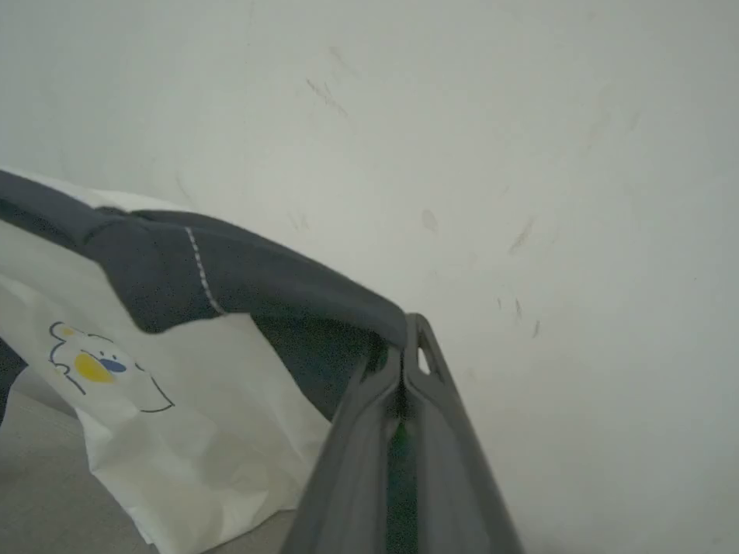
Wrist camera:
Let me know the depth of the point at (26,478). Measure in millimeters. 347 millimeters
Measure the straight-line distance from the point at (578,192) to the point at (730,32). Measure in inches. 4.1 inches
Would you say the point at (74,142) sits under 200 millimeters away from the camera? No
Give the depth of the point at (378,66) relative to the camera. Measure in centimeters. 22.1 centimeters
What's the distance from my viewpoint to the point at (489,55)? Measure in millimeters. 202 millimeters
